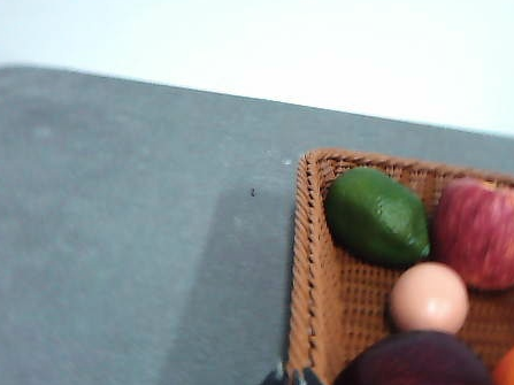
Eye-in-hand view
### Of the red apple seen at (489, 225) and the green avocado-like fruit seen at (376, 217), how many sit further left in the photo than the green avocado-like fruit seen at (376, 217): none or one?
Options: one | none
none

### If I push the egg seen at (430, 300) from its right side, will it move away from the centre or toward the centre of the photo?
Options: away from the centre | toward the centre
toward the centre

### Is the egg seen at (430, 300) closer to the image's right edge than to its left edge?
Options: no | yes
yes

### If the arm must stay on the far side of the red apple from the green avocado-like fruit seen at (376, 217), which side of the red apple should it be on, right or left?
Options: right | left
right

